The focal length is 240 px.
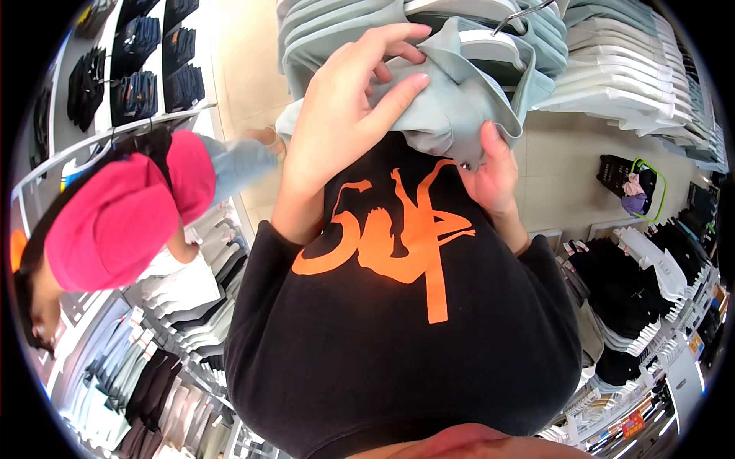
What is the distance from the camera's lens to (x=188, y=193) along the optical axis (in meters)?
0.486

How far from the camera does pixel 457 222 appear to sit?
0.227 meters

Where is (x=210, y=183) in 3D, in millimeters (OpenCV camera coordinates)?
(-480, -146, 562)

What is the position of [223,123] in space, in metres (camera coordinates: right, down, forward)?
(-1.029, -0.745, 1.243)

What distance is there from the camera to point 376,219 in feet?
0.822

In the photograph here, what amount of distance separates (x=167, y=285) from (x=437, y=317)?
4.305 feet

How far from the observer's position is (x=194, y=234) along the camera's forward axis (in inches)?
36.25

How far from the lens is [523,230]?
10.93 inches

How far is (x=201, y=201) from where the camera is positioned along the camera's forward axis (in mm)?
541

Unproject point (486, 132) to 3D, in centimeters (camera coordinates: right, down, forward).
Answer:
(7.5, -6.8, 13.7)

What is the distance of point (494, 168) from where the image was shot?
0.512 feet

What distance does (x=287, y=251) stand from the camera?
266 millimetres

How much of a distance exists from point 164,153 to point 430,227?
0.696 metres

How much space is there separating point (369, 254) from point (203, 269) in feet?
3.712

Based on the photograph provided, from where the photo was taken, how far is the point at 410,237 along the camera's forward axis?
246 mm
